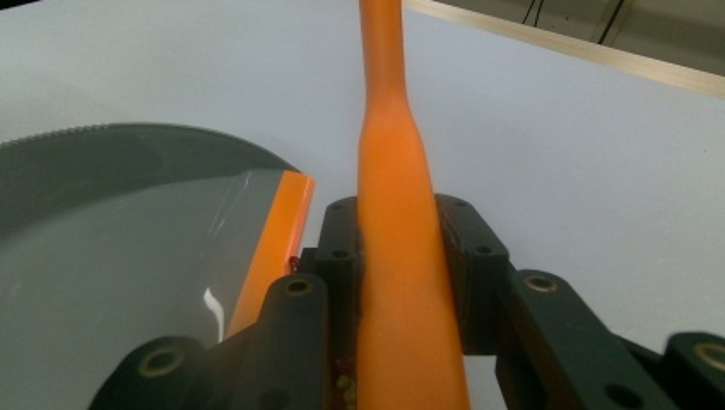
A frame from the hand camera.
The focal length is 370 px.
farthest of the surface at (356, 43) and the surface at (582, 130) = The surface at (356, 43)
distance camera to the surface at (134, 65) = 285 mm
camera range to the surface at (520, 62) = 308 mm
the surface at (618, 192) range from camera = 205 mm
